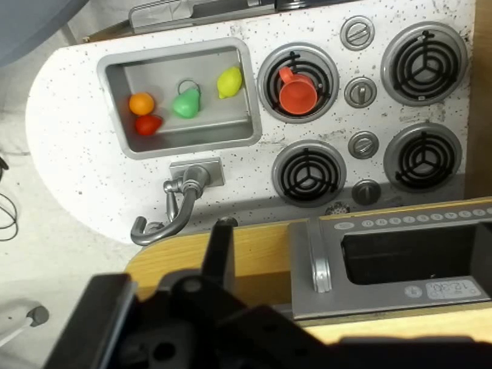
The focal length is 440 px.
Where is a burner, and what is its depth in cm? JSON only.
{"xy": [425, 56], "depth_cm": 69.0}
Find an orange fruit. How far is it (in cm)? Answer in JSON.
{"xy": [142, 102], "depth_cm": 76.3}
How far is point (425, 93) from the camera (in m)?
0.72
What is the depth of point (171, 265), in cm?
57.2
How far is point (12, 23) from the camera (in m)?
0.79
